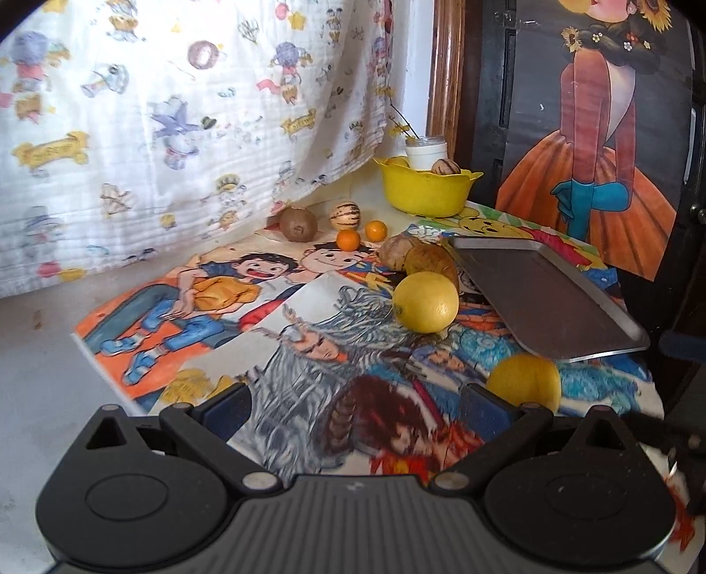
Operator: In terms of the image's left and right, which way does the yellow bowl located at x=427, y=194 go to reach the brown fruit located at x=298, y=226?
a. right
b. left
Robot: b
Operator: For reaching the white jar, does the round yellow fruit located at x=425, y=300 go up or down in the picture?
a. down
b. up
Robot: b
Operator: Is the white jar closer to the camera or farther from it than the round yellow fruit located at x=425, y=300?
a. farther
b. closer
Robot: a
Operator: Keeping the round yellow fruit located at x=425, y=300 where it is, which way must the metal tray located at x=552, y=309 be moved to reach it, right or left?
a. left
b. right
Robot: a
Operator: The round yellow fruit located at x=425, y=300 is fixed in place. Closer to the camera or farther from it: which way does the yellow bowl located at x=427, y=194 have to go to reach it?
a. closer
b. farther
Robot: a
